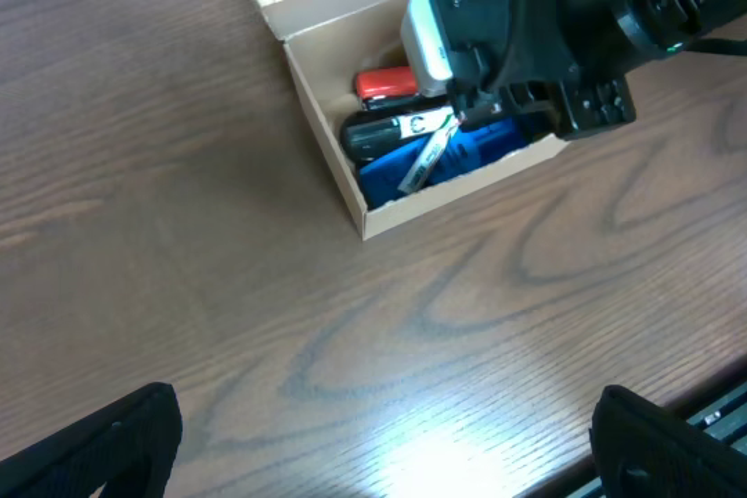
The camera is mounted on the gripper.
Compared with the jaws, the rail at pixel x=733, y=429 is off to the right.
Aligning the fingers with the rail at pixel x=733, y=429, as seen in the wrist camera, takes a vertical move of 21.3 cm down.
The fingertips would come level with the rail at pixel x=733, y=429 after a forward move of 18.6 cm.
